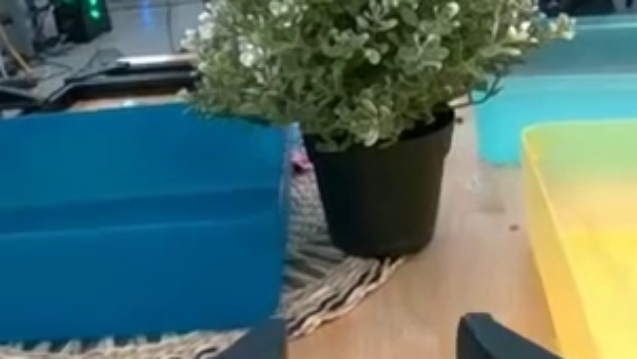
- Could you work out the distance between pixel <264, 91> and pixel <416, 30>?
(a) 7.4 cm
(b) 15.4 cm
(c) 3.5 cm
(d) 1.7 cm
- (a)
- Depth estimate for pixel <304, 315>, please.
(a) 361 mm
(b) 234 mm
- (a)
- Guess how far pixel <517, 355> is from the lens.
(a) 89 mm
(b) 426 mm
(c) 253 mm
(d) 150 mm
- (a)
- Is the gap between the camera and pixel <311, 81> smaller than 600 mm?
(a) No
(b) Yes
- (b)
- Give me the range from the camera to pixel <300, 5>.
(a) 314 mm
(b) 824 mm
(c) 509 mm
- (a)
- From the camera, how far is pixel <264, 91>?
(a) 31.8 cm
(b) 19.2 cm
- (a)
